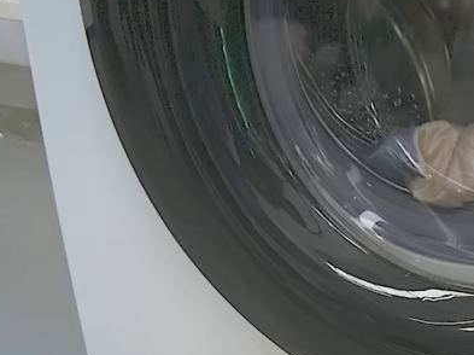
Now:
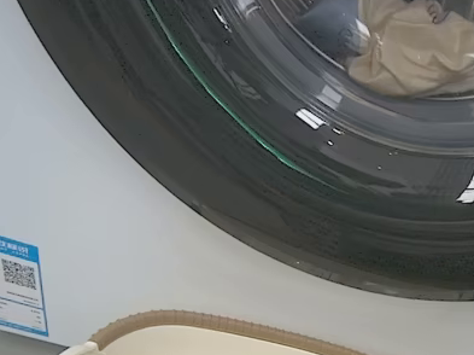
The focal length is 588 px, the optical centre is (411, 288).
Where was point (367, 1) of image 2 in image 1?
[423, 134]
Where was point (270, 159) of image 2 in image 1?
[357, 282]
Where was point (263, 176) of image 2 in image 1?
[353, 297]
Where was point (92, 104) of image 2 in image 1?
[210, 259]
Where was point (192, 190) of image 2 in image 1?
[295, 316]
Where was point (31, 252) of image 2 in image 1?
out of view
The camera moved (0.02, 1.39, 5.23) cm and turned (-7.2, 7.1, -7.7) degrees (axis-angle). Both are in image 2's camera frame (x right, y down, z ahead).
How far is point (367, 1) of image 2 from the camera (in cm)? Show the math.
Same point in image 1: (423, 134)
Lens distortion: small
With the camera's turn undone = (423, 134) rotated by (7.2, -7.1, 7.7) degrees = (376, 50)
Parallax in y = 50 - 1 = 49 px
Pixels from centre = 50 - 288 = -238 px
Depth = (focal length × move down - pixels from centre × move ahead) / parallax = (588 × 1.39 - (-238) × 5.23) / 49 = (817.32 - (-1244.74)) / 49 = 2062.06 / 49 = 42.1 cm
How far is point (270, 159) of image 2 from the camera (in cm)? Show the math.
Same point in image 1: (357, 282)
Lens distortion: small
With the camera's turn undone = (357, 282) rotated by (7.2, -7.1, 7.7) degrees = (288, 194)
Parallax in y = 194 - 159 = 35 px
Pixels from centre = 194 - 288 = -94 px
Depth = (focal length × move down - pixels from centre × move ahead) / parallax = (588 × 1.39 - (-94) × 5.23) / 35 = (817.32 - (-491.62)) / 35 = 1308.94 / 35 = 37.4 cm
